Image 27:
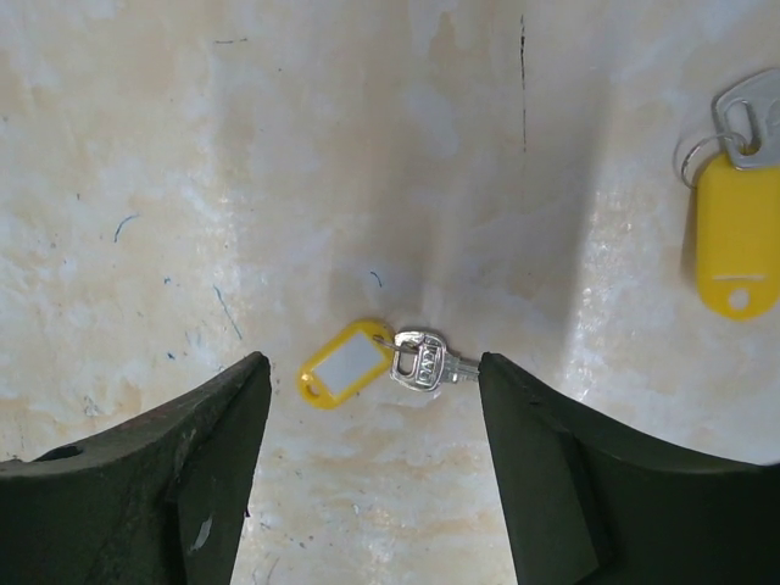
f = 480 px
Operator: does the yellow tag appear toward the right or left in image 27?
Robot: Right
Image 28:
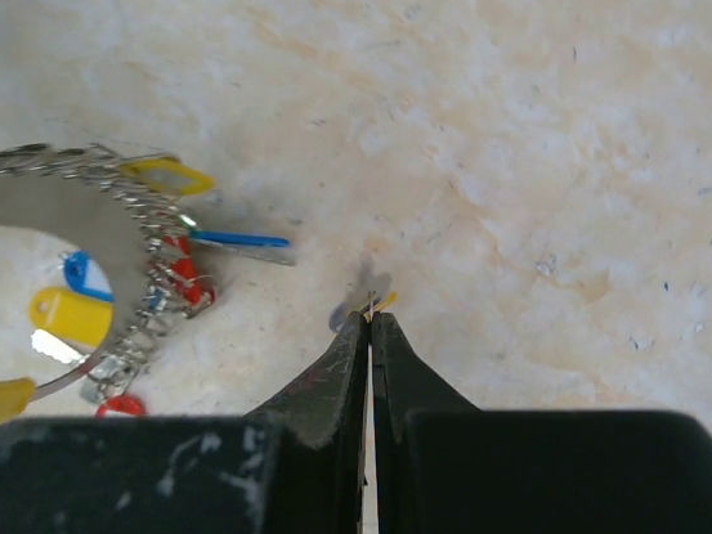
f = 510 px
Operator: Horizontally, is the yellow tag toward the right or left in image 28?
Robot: Left
